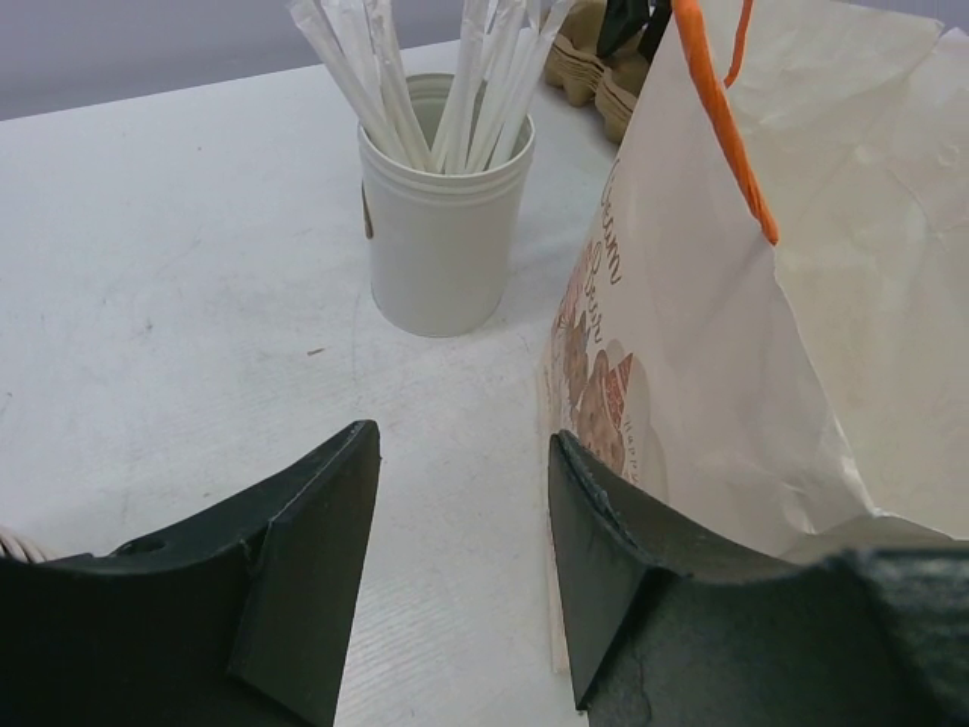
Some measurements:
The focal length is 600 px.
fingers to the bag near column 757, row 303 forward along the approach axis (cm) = 2.7
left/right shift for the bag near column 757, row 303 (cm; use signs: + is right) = 7.4
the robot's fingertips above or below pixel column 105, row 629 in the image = above
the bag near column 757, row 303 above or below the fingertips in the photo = above
